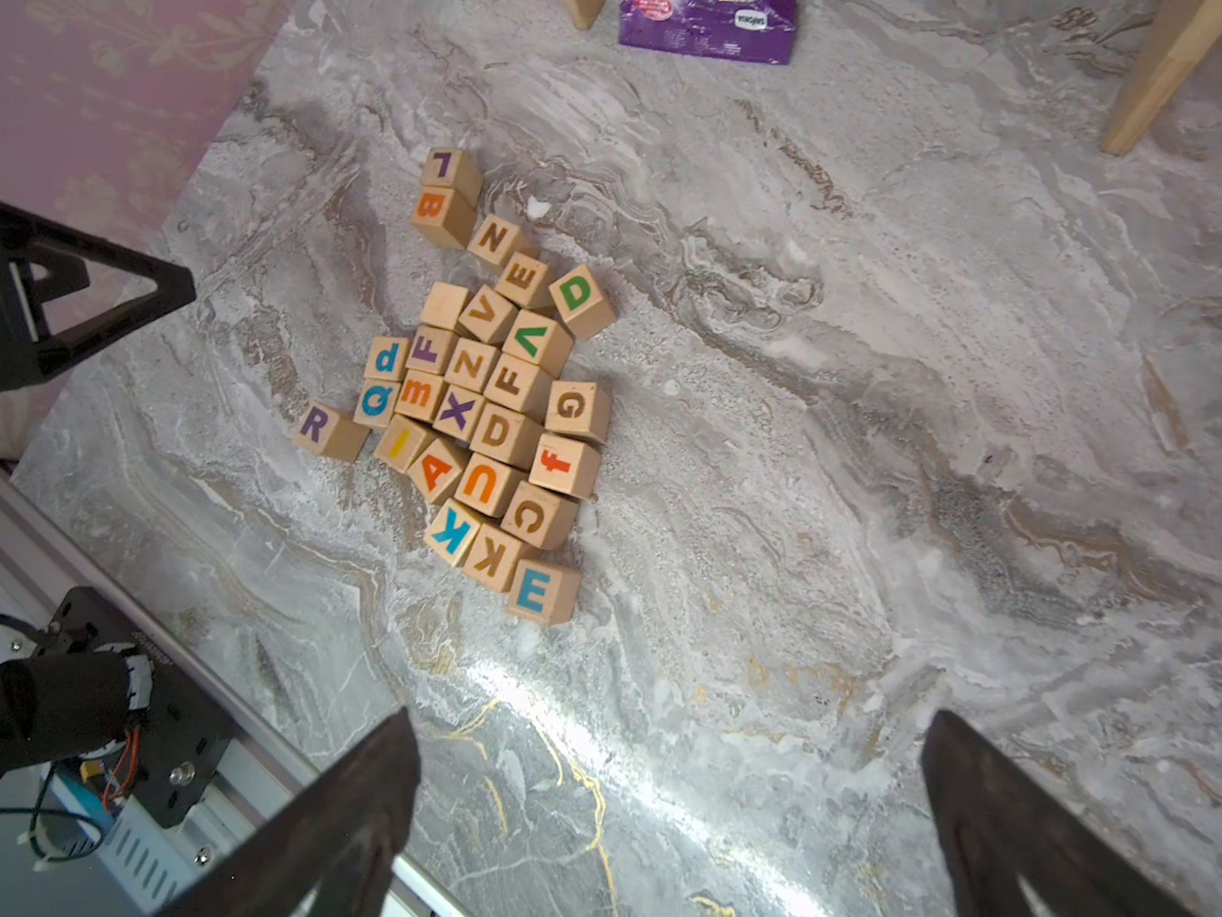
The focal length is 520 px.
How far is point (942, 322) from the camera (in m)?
0.303
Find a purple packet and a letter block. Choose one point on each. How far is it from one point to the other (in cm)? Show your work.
Purple packet: at (735, 30), depth: about 37.0 cm
Letter block: at (328, 434), depth: about 35.4 cm
Offset in the image plane: about 39.2 cm
Depth offset = 37.0 - 35.4 = 1.6 cm
Total distance = sqrt(offset in the image plane^2 + depth offset^2) = sqrt(39.2^2 + 1.6^2) = 39.2 cm
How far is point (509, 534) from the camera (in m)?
0.307
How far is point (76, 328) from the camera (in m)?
0.218
